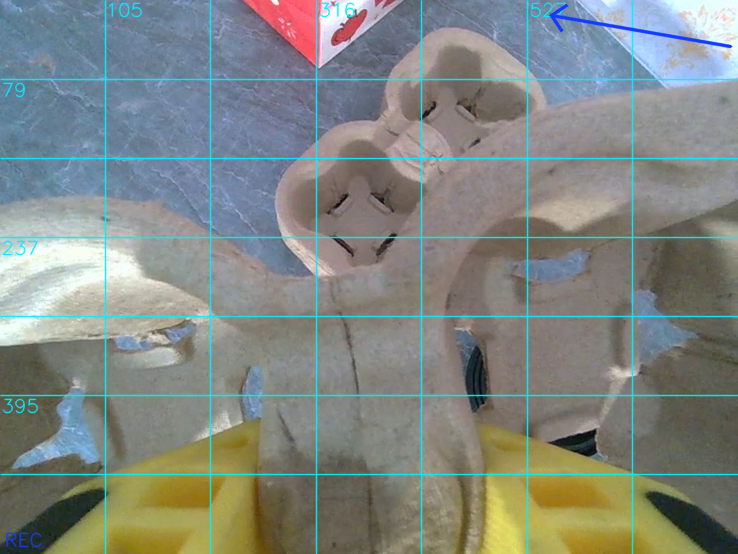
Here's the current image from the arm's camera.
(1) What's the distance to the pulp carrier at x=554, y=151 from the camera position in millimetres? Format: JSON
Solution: {"answer_mm": 68}
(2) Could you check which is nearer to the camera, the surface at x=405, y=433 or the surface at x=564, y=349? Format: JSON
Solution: {"answer": "surface at x=405, y=433"}
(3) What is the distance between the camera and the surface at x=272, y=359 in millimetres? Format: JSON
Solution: {"answer_mm": 67}
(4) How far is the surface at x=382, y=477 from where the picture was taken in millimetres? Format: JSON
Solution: {"answer_mm": 66}
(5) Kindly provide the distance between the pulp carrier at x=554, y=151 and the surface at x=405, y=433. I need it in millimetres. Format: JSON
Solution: {"answer_mm": 47}
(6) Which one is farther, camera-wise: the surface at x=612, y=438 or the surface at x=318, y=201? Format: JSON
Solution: {"answer": "surface at x=318, y=201"}
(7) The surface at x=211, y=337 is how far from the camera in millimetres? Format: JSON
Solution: {"answer_mm": 108}
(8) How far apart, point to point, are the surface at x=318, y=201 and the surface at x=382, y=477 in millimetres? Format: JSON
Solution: {"answer_mm": 259}
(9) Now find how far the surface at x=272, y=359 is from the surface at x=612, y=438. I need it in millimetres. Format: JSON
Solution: {"answer_mm": 95}
